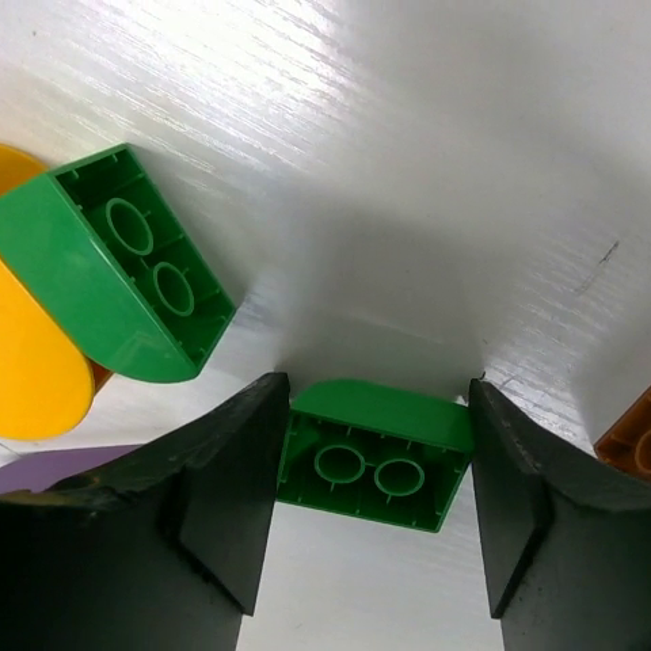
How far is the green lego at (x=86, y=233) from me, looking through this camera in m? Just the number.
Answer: 0.098
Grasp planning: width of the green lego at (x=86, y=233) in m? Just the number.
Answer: 0.046
